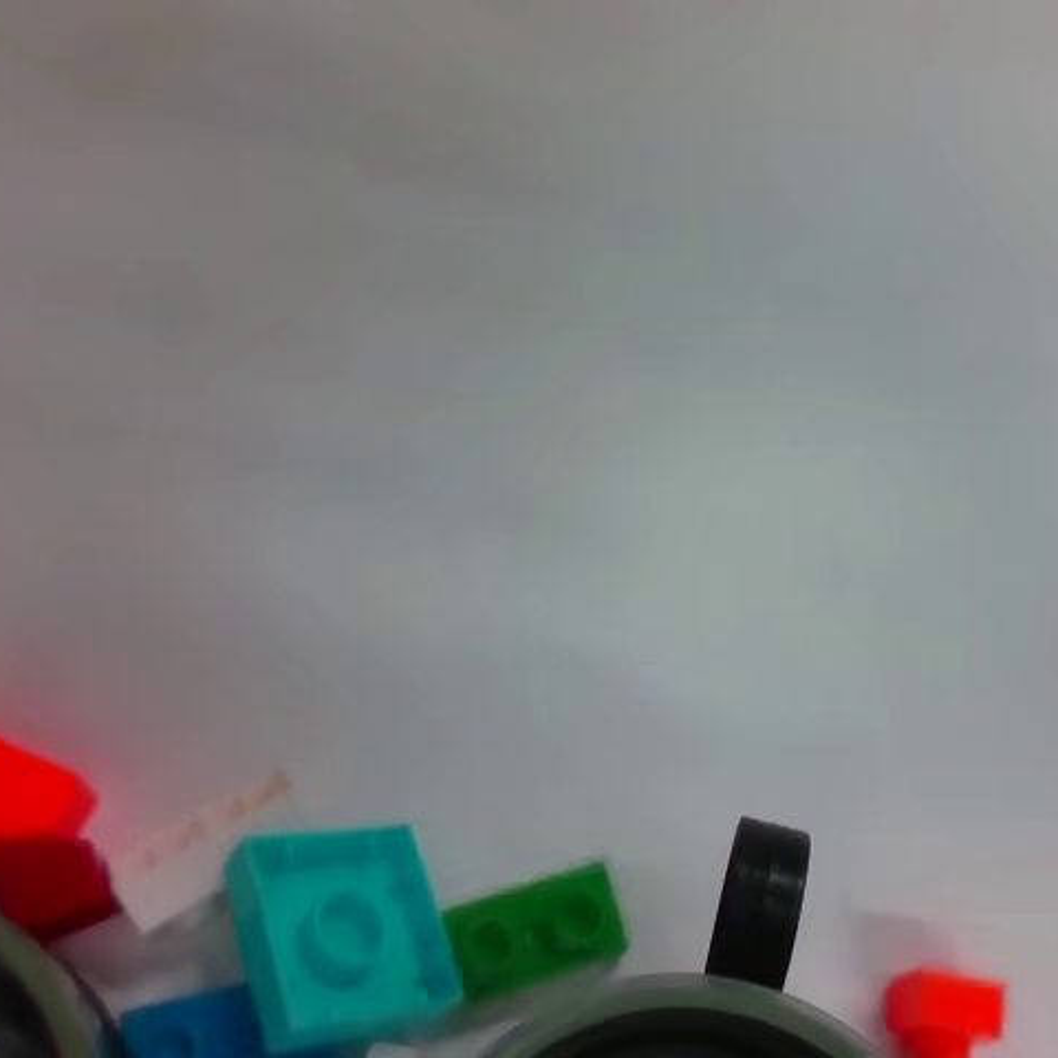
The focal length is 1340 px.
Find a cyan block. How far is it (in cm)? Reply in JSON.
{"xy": [342, 937], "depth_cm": 21.8}
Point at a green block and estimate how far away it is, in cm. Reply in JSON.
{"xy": [558, 924], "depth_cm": 22.8}
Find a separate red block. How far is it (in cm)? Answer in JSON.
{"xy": [940, 1012], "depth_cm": 23.1}
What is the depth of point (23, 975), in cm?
18.8
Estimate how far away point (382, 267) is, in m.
0.288
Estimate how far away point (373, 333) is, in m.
0.282
